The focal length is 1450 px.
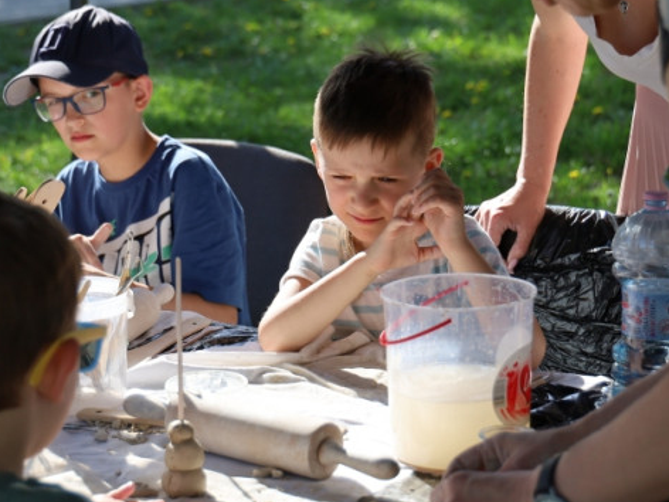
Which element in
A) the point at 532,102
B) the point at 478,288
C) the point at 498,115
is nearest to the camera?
the point at 478,288

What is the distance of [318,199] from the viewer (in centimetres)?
327

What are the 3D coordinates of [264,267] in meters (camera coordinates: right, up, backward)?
(-0.16, -0.04, -3.39)

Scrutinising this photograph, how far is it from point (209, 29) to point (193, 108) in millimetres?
1631

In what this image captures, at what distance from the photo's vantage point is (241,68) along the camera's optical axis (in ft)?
25.7

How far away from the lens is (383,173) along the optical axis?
2.54 m

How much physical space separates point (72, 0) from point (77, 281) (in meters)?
2.74

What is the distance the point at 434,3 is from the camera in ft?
29.0

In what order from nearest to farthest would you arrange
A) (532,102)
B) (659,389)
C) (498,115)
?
(659,389), (532,102), (498,115)

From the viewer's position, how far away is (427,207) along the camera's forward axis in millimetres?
2410

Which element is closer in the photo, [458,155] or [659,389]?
[659,389]

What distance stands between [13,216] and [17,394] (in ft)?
0.62

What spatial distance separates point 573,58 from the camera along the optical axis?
2.99m

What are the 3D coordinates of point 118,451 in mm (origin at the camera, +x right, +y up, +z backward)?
(-294, -272, -1981)

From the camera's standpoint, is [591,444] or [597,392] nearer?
[591,444]

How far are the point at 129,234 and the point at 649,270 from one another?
1.15 metres

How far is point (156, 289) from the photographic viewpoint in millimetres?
2541

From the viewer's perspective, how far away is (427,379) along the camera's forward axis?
188 centimetres

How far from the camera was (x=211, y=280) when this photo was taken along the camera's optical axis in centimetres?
303

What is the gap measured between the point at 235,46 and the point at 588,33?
5649 millimetres

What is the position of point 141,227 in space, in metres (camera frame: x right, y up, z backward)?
(-0.41, 0.05, -3.09)

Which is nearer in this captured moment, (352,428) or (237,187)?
(352,428)

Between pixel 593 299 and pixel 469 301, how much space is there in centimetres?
83
